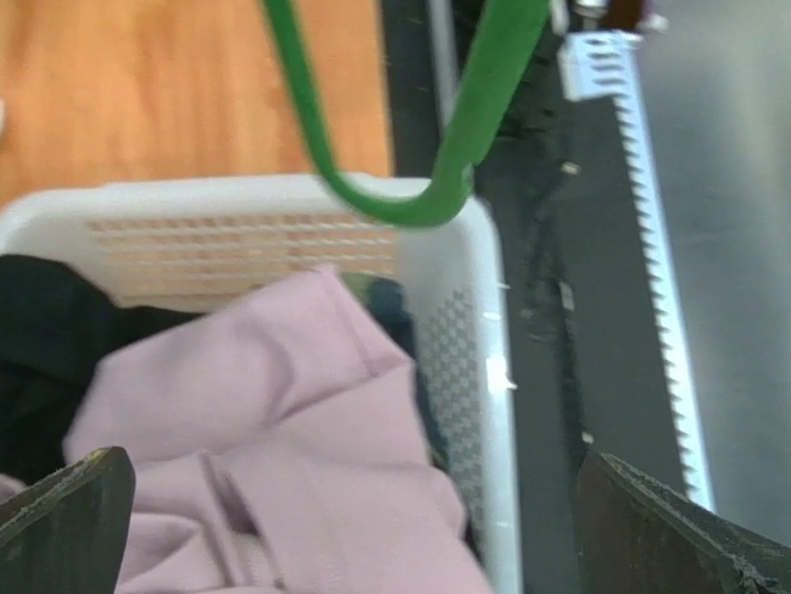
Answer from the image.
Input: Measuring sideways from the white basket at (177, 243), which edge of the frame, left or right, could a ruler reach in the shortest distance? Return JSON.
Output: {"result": "left"}
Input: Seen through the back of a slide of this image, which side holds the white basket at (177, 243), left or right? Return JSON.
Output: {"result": "right"}
